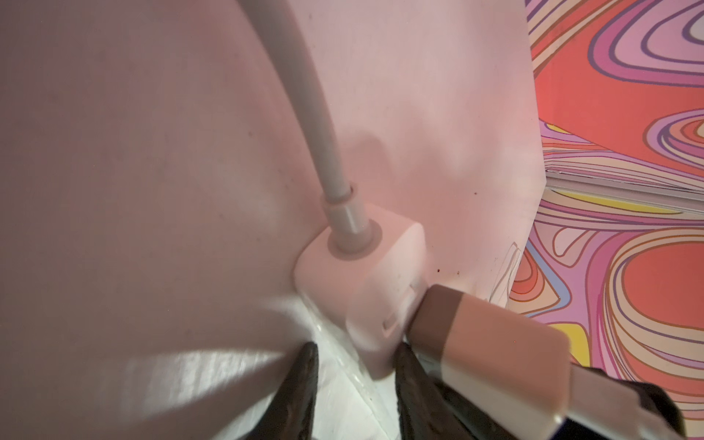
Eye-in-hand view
Which lies at a shorter distance from the camera: the spot at (249, 366) or the spot at (624, 189)?
=> the spot at (249, 366)
depth of the spot at (426, 98)
Measure in cm. A rough figure will do. Write numbers in words.
=> eleven centimetres
From the camera, how far is the spot at (261, 385)? Measure in cm. A rough figure will do. Write numbers in words.
=> eight centimetres
Estimate the camera's range to the spot at (426, 409). Measure in cm. A rough figure will do. Write numbers in words.
=> six centimetres
What depth would a depth sensor at the camera report for the spot at (600, 104)? Measure in cm. A rough figure will do. Write numbers in words.
=> thirty-two centimetres
